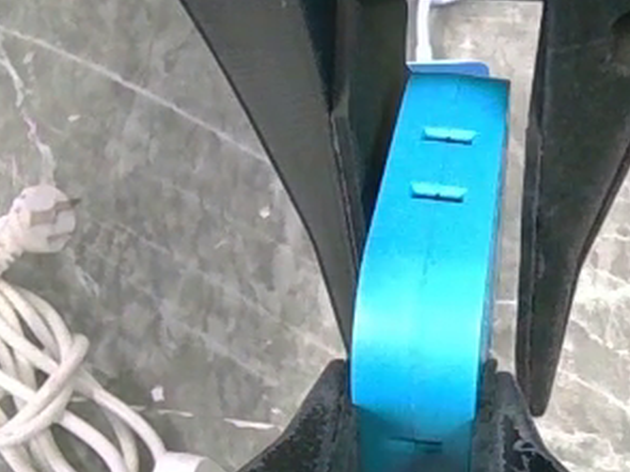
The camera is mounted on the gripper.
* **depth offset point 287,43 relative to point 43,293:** -39.0 centimetres.
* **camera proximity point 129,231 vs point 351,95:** Point 351,95.
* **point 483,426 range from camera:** 11.3 centimetres.
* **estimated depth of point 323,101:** 13.2 centimetres.
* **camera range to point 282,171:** 14.3 centimetres.
